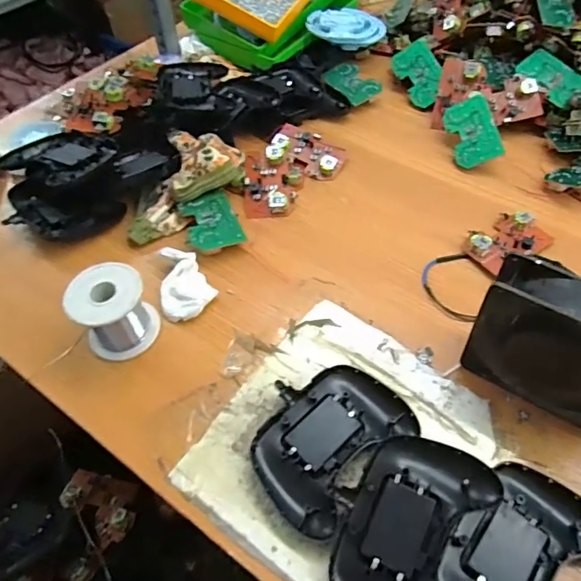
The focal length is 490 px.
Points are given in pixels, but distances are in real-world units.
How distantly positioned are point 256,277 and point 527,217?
0.30m

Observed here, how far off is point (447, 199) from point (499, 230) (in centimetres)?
7.1

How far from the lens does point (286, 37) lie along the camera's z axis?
2.319ft

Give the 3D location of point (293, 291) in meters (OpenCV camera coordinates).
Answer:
(0.003, 0.001, 0.491)

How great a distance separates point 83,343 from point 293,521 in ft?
0.82

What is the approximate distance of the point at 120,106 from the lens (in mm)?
633

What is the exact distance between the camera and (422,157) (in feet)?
1.95

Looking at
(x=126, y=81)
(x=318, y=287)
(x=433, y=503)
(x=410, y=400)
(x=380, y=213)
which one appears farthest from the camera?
(x=126, y=81)

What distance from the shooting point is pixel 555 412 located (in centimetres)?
40.0

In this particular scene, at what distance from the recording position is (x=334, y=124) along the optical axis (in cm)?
63.9

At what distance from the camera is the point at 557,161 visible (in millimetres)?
586

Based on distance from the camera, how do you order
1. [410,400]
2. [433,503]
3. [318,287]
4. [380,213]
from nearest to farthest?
[433,503] → [410,400] → [318,287] → [380,213]

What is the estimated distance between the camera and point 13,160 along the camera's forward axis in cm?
55.8

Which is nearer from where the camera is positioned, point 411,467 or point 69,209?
point 411,467

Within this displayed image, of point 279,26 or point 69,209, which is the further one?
point 279,26

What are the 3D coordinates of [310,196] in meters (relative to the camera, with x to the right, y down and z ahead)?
(0.024, -0.109, 0.565)

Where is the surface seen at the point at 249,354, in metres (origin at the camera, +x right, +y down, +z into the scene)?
(-0.036, 0.056, 0.452)

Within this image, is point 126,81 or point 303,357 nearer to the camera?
point 303,357

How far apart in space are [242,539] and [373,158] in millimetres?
433

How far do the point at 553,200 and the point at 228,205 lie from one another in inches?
14.60

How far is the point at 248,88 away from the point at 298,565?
21.01 inches

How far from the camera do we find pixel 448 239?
517 mm

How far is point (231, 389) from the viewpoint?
43.6 cm
